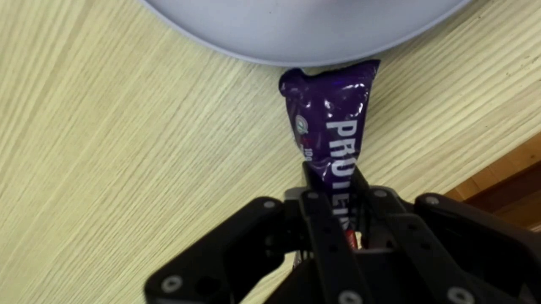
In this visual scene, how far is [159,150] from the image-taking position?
0.819ft

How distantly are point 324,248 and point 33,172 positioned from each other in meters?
0.299

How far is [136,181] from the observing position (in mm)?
268

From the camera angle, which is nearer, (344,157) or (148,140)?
(344,157)

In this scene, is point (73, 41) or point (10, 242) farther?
point (10, 242)

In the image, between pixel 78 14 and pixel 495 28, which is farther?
pixel 78 14

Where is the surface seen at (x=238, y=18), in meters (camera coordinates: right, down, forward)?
(-0.022, -0.080, 0.190)

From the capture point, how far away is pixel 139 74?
0.221 m

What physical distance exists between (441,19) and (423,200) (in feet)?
0.355

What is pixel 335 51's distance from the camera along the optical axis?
186mm

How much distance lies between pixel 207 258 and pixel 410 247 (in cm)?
5.8

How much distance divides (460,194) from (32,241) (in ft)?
1.334

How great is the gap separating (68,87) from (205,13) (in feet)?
0.418

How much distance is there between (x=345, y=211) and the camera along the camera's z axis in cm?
15.5

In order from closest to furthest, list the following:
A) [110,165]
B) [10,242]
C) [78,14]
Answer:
[78,14] < [110,165] < [10,242]

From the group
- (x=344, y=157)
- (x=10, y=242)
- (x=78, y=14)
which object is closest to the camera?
(x=344, y=157)

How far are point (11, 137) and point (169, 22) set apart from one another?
0.621 feet

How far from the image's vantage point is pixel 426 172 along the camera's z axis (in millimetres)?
229

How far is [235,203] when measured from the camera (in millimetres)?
266

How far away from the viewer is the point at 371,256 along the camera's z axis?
9.2cm

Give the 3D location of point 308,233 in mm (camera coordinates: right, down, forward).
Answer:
(11, 26, 95)

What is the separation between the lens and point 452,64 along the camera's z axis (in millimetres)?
192

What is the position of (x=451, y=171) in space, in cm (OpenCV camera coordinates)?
(13.0, 1.7, 22.5)
